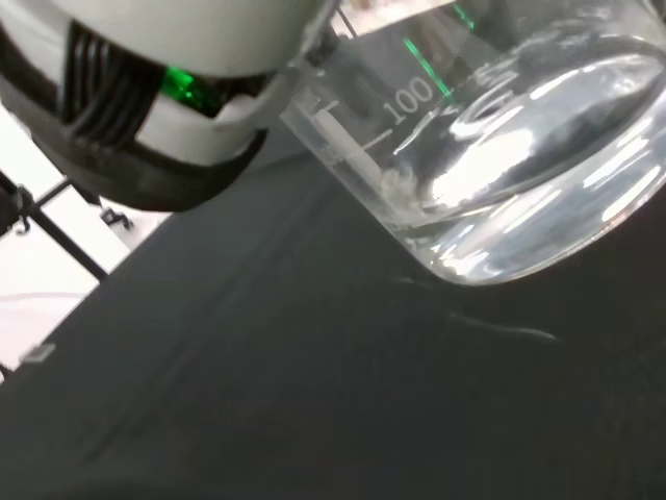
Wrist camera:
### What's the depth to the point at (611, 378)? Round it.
9 inches

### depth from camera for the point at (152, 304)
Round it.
20 inches

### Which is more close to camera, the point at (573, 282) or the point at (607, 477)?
the point at (607, 477)

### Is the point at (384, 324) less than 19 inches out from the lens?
yep

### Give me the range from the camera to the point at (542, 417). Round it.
9 inches

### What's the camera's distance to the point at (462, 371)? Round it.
11 inches

